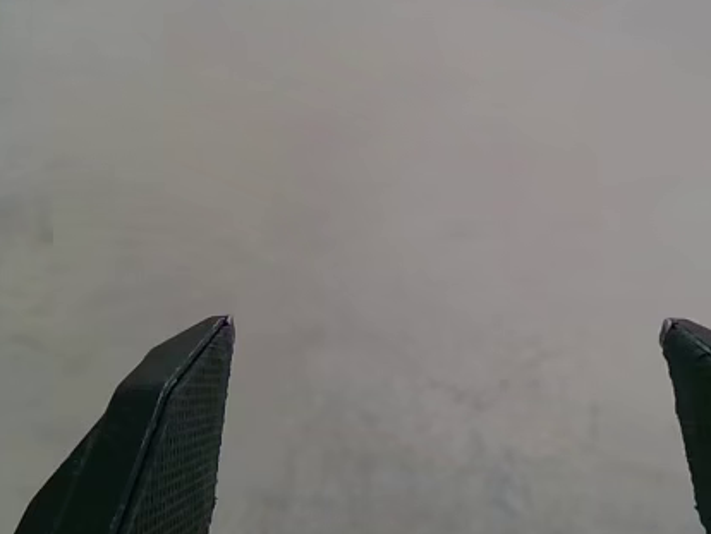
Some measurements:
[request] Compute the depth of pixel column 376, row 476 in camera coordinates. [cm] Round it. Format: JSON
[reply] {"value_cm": 15}
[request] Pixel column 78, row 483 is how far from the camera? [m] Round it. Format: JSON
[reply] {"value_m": 0.07}
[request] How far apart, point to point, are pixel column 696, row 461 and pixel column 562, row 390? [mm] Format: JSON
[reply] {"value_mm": 75}
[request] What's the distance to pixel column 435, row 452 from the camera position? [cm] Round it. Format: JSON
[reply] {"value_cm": 16}
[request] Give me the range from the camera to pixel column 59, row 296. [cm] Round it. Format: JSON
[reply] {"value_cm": 19}
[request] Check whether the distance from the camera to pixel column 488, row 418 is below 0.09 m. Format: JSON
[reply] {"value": false}
